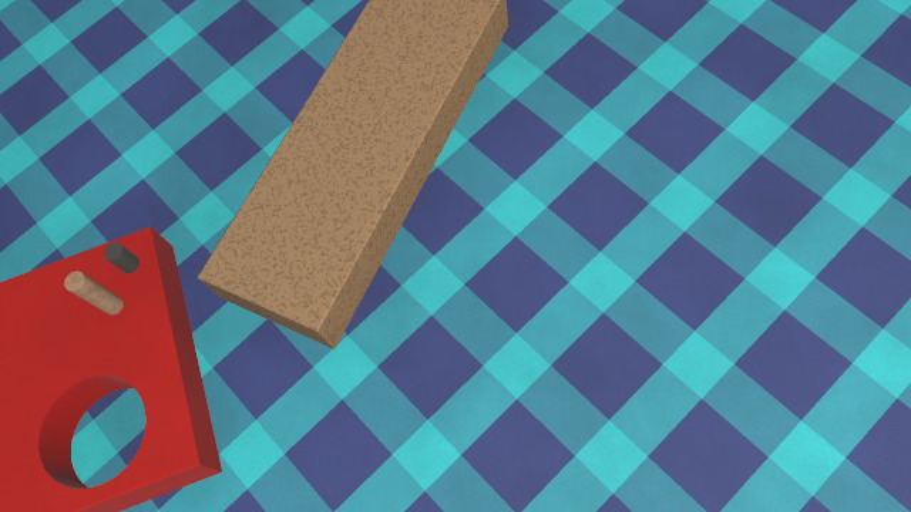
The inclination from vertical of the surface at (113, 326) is 90°.
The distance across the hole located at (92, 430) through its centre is 1.7 inches.
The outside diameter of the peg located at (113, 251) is 0.3 inches.
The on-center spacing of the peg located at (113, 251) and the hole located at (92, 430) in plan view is 2.7 inches.
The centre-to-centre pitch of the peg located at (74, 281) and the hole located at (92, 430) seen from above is 2.0 inches.
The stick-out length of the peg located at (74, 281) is 1.1 inches.
